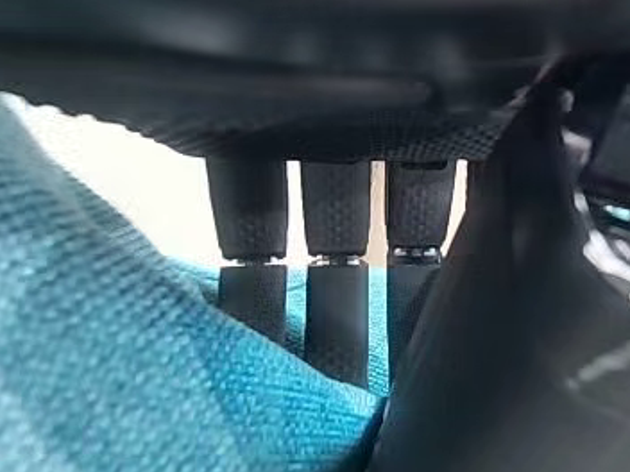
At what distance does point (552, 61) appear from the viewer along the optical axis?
2.25 inches

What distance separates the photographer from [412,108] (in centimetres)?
6.8

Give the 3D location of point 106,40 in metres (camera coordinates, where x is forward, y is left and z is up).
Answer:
(0.065, 0.023, 0.022)

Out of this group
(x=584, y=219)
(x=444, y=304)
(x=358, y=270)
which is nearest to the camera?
(x=584, y=219)

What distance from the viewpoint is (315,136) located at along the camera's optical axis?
8.0cm

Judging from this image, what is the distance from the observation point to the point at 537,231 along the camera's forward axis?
0.06 meters

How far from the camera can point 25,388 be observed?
71 millimetres

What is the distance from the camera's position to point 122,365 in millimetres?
79

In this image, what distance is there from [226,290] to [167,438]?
0.05 m

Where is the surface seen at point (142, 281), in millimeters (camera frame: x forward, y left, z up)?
(83, 24, -6)

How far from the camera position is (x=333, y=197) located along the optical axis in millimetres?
117

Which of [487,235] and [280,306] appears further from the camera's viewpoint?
[280,306]

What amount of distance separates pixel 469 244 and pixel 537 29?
3.1cm

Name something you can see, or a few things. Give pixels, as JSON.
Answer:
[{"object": "blue cloth", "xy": [13, 428]}]

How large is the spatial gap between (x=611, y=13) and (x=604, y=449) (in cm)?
5.1

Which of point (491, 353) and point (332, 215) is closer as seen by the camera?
point (491, 353)

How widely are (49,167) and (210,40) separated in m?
0.04

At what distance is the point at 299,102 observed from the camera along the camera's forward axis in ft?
0.23
